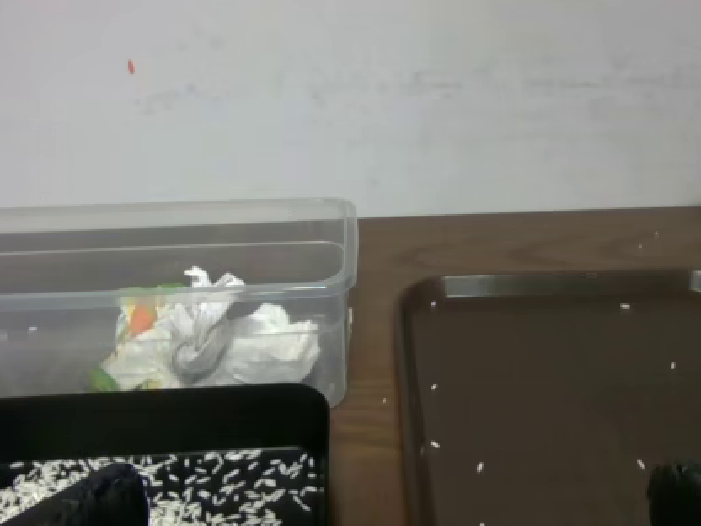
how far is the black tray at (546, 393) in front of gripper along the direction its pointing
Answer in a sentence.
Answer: The axial distance from the jaws to the black tray at (546, 393) is 0.226 metres.
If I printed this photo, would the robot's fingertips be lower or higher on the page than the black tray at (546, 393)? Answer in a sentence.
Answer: The robot's fingertips are lower in the photo.
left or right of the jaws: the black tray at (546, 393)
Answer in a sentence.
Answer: To center on the black tray at (546, 393), the arm must translate right.
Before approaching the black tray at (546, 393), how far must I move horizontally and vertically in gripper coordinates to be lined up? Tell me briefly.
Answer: Go 0.100 metres right and 0.145 metres down.
